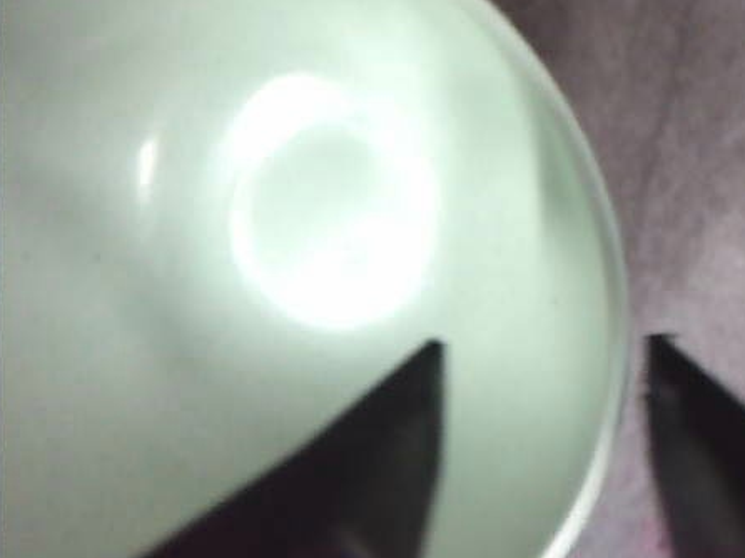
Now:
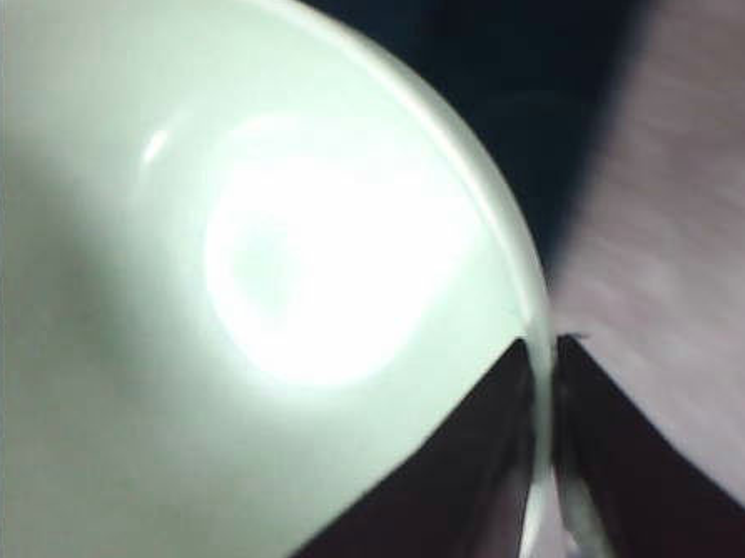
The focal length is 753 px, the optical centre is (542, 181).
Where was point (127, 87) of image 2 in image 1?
out of view
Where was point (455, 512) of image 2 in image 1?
on the gripper
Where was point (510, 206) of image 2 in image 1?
moved
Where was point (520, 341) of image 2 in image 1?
on the gripper
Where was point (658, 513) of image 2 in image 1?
on the gripper
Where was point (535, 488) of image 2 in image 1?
on the gripper
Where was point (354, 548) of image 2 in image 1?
on the gripper
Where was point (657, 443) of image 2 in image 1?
on the gripper
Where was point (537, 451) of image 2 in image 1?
on the gripper
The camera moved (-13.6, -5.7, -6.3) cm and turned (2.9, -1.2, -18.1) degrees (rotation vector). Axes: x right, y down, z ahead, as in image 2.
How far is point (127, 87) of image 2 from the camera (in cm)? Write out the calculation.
Match in image 1: out of view, so can't triangulate
Depth by eye ~ 14.4 cm
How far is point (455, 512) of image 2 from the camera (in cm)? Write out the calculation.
Match in image 1: it moves with the camera, so can't triangulate
Depth by eye ~ 7.5 cm
